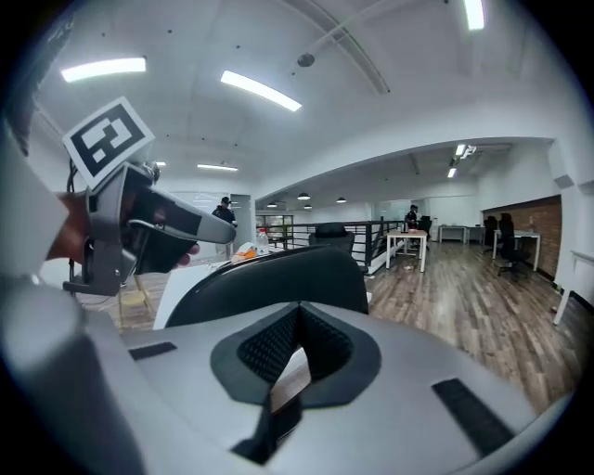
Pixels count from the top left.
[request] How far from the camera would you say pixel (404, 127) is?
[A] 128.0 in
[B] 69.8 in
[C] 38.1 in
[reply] B
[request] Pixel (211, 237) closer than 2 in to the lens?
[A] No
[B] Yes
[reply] A
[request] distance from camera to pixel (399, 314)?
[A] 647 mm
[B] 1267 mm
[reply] B
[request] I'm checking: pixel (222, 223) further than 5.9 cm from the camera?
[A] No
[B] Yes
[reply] B
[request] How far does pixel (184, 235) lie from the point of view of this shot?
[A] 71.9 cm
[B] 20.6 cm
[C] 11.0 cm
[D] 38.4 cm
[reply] C
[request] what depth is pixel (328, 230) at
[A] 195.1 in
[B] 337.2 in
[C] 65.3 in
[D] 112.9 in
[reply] C
